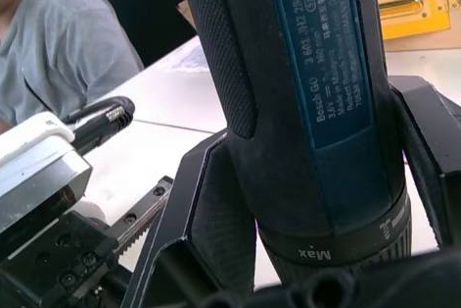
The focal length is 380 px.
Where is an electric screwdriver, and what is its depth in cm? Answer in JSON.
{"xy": [291, 32], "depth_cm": 6.0}
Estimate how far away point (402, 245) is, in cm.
8.4
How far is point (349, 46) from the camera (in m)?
0.06
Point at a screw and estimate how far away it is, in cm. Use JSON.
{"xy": [69, 279], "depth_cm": 14.9}
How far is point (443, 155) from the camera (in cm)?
6.0
